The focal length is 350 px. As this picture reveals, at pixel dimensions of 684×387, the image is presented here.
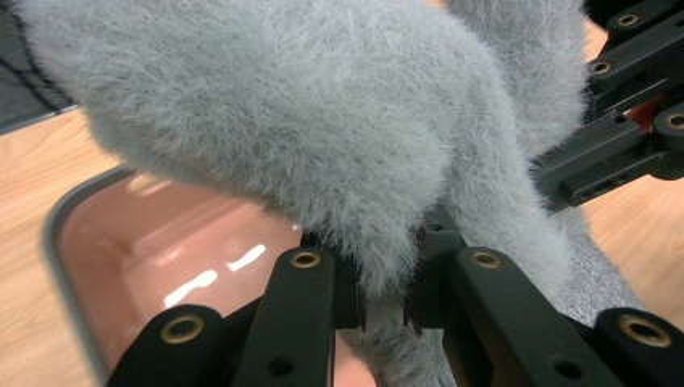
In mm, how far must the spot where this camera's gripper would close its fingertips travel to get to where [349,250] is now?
35

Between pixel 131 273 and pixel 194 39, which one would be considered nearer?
pixel 194 39

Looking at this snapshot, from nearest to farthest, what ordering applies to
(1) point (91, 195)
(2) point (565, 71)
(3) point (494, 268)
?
(3) point (494, 268), (2) point (565, 71), (1) point (91, 195)

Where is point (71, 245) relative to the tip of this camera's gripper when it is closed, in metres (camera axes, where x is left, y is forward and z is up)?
(0.191, 0.119, -0.027)

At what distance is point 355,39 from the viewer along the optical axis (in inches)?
3.56

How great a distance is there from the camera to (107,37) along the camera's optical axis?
69 millimetres

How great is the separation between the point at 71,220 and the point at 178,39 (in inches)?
8.79

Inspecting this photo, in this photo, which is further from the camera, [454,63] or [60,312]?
[60,312]

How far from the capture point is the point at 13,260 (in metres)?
0.284

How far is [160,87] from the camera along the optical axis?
0.238ft

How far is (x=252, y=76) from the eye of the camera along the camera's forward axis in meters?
0.077

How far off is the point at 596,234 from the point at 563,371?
38.2 centimetres

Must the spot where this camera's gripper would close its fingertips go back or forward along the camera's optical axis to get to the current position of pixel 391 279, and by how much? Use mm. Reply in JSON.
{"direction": "back", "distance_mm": 32}

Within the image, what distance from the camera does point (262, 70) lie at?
81 millimetres

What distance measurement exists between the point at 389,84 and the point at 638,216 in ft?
1.374

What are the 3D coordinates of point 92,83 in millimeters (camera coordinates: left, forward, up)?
(50, 70, 22)

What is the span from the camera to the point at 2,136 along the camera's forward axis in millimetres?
338

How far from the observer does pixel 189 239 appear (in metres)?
0.316

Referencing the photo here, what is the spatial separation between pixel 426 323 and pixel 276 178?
0.049 meters

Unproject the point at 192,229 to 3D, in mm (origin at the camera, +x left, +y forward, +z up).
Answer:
(136, 319, -33)

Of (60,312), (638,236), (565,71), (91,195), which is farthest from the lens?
(638,236)

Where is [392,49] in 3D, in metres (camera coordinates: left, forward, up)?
(-0.012, 0.082, 0.034)

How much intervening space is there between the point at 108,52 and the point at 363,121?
0.177ft

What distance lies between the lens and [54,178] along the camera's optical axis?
323 mm

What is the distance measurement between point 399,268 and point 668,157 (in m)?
0.083

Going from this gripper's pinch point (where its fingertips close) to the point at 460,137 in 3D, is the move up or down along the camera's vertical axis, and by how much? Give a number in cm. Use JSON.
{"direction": "up", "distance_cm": 2.2}

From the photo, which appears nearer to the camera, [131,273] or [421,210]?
[421,210]
